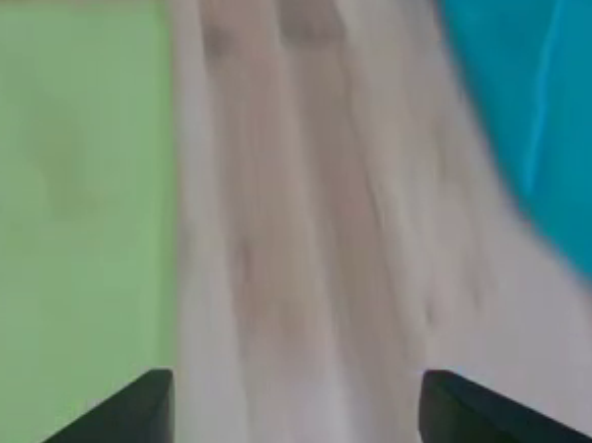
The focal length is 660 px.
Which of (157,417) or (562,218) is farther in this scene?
(562,218)

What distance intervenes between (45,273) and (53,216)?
28 millimetres

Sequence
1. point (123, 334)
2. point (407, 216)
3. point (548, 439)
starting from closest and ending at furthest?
point (548, 439), point (123, 334), point (407, 216)

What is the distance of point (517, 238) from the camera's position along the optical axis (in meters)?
0.345

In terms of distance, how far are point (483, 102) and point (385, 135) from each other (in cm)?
6.1

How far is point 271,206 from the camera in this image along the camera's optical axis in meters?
0.321

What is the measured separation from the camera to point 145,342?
0.276 meters

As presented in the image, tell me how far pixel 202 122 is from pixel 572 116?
205mm

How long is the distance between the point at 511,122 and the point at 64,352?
0.844 feet

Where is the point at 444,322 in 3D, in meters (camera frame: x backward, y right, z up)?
(-0.314, 0.069, -0.048)

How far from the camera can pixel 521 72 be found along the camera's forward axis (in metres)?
0.386

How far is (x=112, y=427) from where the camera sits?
7.8 cm

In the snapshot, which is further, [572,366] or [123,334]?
[572,366]

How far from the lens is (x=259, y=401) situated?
0.908ft

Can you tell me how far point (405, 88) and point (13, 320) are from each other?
0.774 ft

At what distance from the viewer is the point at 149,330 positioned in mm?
279

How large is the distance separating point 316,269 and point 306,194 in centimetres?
4.0

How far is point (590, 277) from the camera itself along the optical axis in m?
0.342

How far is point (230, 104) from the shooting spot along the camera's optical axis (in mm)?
342

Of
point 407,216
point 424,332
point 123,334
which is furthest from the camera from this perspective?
point 407,216

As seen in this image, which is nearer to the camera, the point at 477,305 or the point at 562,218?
the point at 477,305

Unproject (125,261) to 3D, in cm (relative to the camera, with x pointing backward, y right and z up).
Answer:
(-29.1, -7.7, -1.8)

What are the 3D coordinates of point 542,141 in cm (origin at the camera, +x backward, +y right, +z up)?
(-36.9, 13.0, 4.2)
